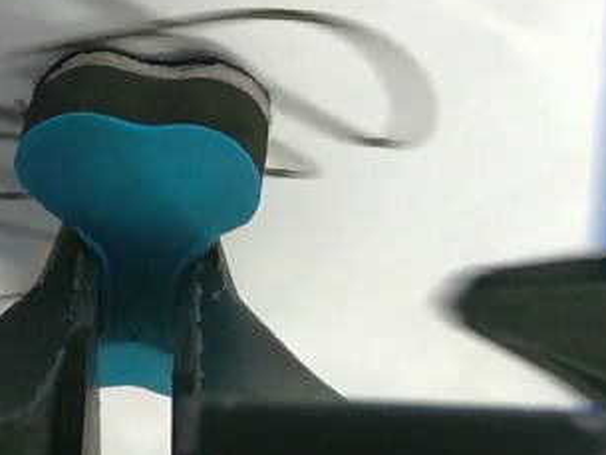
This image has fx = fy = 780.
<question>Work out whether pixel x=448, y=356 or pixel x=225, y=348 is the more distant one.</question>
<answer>pixel x=448, y=356</answer>
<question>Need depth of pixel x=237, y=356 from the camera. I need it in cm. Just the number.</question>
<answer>8.8</answer>
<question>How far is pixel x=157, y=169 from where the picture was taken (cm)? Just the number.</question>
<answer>11.0</answer>
